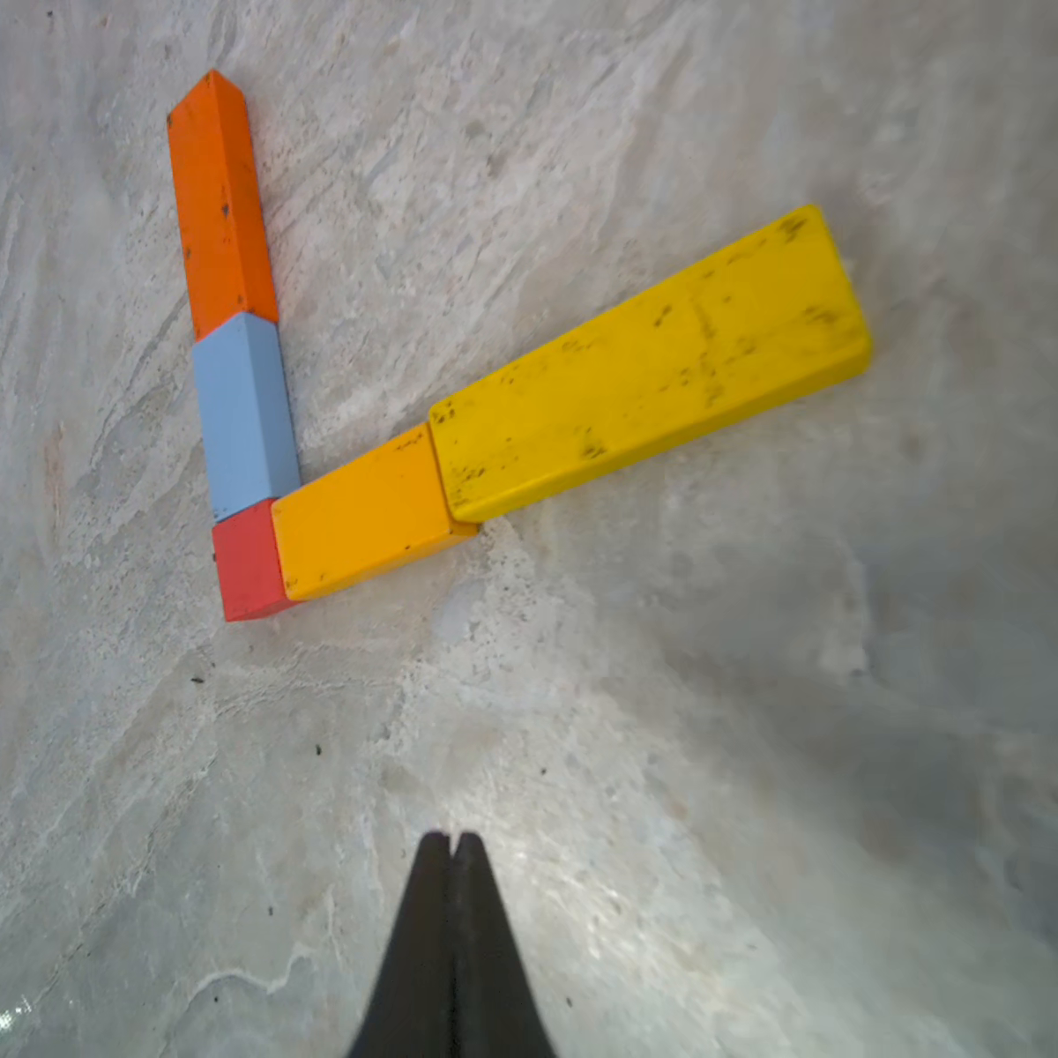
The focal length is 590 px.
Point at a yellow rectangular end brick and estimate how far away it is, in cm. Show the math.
Position in the image: (745, 332)
Endpoints: (614, 309), (670, 446)
Size in the image = √((670 - 614)² + (446 - 309)²) = 148 px
Physical size ≈ 3.1 cm
Distance from the camera = focal length · physical size / size in the image = 590 · 3.1 / 148 = 12.4 cm
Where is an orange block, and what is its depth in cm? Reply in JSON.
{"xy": [227, 266], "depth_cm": 19.9}
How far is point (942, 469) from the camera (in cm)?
11.1
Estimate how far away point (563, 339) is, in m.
0.137
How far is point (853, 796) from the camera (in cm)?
11.5
